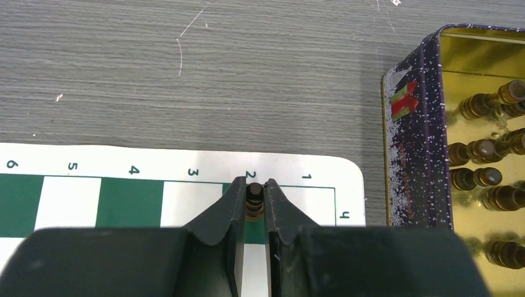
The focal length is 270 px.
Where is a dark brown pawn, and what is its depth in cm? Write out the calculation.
Pixel: (504, 252)
Edges: (504, 241), (504, 266)
Size in pixels = 266 − 241 = 25 px
Real size ≈ 1.6 cm
Distance from the camera = focal length × real size ÷ size in pixels = 270 × 1.6 ÷ 25 = 17.3 cm
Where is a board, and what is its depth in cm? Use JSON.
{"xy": [73, 185], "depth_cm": 16.5}
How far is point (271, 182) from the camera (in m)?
0.132
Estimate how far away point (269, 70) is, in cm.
19.4
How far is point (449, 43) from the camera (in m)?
0.162
